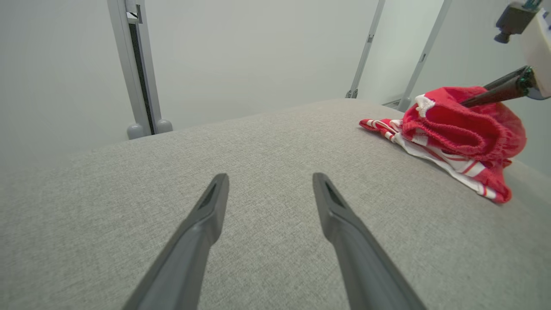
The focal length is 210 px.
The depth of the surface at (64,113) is 0.420 m.
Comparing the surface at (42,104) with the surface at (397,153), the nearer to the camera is the surface at (397,153).
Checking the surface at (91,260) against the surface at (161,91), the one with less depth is the surface at (91,260).
